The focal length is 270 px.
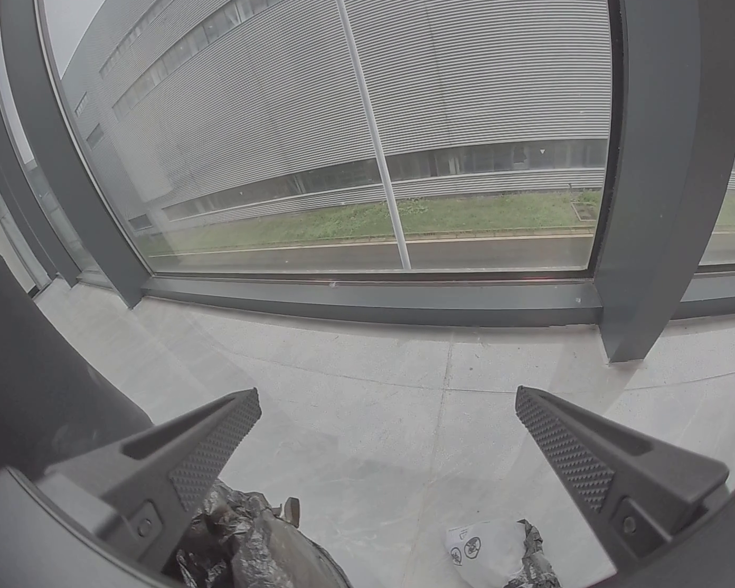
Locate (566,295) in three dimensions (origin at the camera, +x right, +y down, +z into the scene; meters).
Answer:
(0.324, 0.010, 0.383)

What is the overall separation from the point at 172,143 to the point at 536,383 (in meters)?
0.84

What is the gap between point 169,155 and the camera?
515 mm

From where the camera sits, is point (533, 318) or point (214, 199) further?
point (214, 199)

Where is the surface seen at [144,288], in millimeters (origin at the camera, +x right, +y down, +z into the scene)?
(-823, 5, 853)

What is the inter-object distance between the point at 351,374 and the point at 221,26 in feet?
2.06

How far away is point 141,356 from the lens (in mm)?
628

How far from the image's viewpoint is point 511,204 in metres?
0.36

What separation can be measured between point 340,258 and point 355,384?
25.2 centimetres

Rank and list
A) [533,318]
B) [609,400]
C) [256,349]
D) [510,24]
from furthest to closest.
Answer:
[256,349] > [533,318] > [609,400] > [510,24]

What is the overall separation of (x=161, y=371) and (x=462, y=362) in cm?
66.7

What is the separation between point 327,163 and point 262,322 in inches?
15.16

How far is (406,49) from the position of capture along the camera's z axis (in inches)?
10.39

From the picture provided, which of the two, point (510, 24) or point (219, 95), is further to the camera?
point (219, 95)

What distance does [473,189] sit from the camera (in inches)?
14.64

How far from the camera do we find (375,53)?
10.95 inches

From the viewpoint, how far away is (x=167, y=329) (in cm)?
68.9

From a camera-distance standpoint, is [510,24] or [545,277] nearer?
[510,24]

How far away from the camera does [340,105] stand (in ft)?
1.13

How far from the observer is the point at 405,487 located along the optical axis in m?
0.31

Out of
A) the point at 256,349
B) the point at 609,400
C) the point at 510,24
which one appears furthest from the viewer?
the point at 256,349

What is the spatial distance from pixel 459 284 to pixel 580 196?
0.25 metres

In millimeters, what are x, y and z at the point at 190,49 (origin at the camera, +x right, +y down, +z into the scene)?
(-334, -428, 326)
